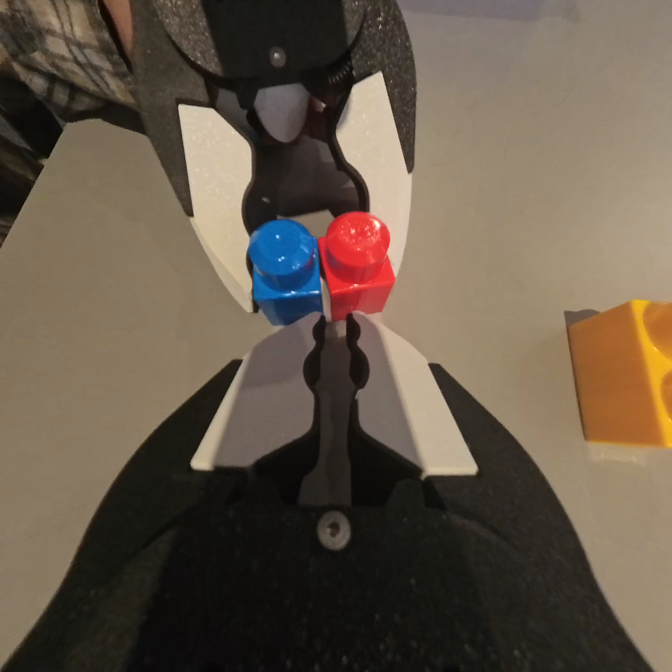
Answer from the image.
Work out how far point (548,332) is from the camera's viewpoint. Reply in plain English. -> The camera's distance to point (548,332) comes out to 163 mm.
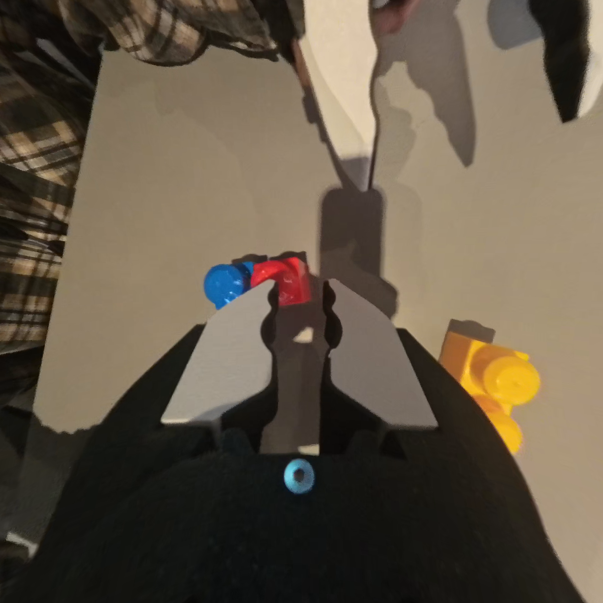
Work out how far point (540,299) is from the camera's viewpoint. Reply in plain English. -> The camera's distance to point (540,299) comes out to 181 mm.
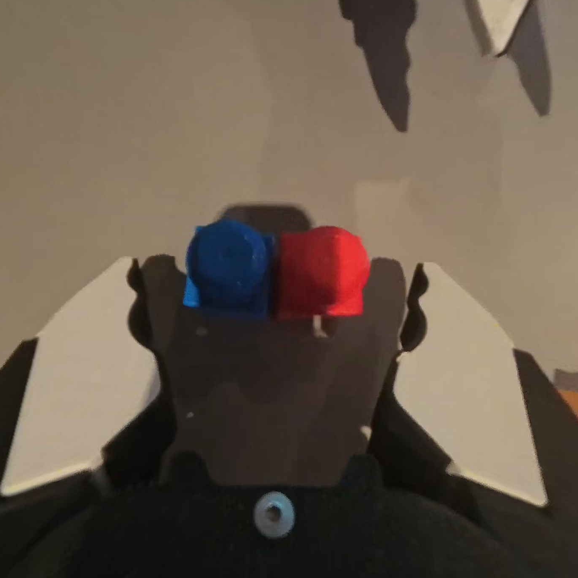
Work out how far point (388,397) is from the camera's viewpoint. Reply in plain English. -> The camera's distance to point (388,397) comes out to 74 mm.
